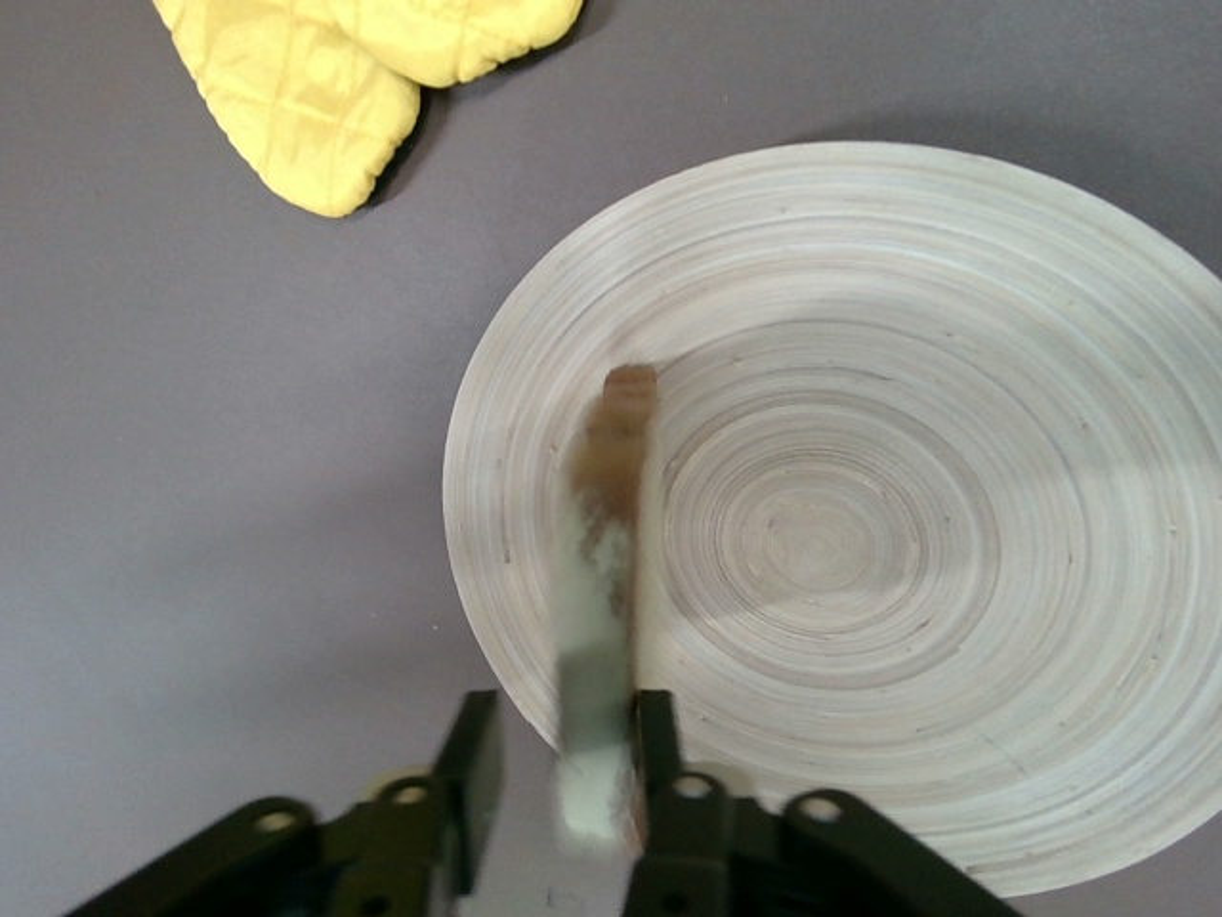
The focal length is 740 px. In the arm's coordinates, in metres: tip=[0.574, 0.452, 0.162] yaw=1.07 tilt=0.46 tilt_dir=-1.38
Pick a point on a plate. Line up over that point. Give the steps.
Plate: at (936, 530)
Spot straight below the gripper: (566, 730)
Offset right in the image ≈ 0.082 m
Offset up in the image ≈ -0.010 m, after correcting for the viewing angle (in raw pixels, the point is above the landing spot)
Image right, in the arm's axes = (cos(yaw), sin(yaw)) = (cos(1.07), sin(1.07)) = (0.480, 0.877)
Image up, in the arm's axes = (-sin(yaw), cos(yaw)) = (-0.877, 0.480)
Move = offset right × image right + offset up × image up = 0.082 × (0.480, 0.877) + (-0.010) × (-0.877, 0.480) = (0.048, 0.067) m
New position = tip + move = (0.574, 0.452) + (0.048, 0.067) = (0.622, 0.519) m
Length of the move = √(0.048² + 0.067²) = 0.082 m
Lined up before the move (within 0.02 m)? 0.082 ≥ 0.02, so no
